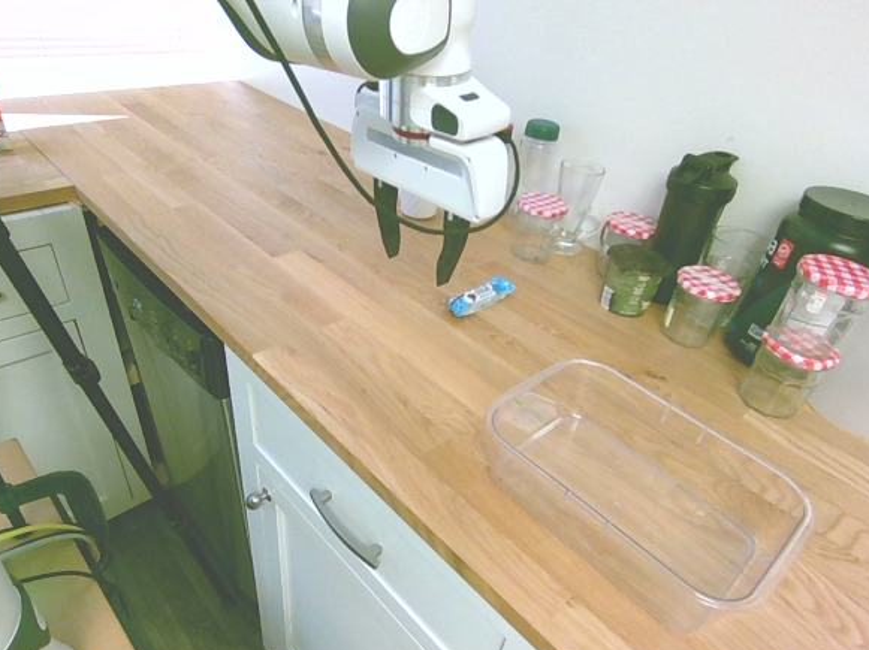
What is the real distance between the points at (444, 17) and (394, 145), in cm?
15.8
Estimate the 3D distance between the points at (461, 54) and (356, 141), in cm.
16.5
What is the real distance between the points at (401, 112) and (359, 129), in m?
0.10
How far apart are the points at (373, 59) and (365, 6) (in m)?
0.04
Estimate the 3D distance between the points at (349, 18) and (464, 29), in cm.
13.4
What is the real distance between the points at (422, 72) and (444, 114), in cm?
4.7
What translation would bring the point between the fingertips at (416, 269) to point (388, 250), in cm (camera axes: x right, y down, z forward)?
-3.4, -2.4, 0.9
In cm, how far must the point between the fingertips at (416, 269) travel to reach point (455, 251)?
7.2
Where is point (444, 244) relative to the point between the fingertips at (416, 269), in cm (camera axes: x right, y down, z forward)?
3.0, -1.6, -6.9
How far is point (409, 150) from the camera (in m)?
0.59
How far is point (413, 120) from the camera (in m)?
0.53
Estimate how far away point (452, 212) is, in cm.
58.6
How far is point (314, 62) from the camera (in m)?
0.47
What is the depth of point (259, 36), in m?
0.48
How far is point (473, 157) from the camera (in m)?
0.52
